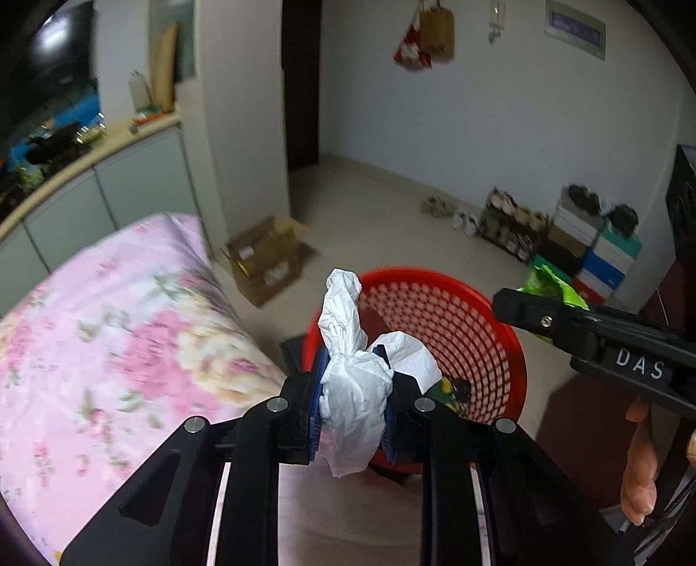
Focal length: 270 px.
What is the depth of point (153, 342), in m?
0.181
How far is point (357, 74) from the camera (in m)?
1.516
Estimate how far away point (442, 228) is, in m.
1.550
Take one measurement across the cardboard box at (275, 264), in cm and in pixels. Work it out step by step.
True size ≈ 30.0 cm
Opposite edges: (249, 228), (290, 285)
Apparent size = √((290 - 249)² + (285 - 228)²) = 70 px
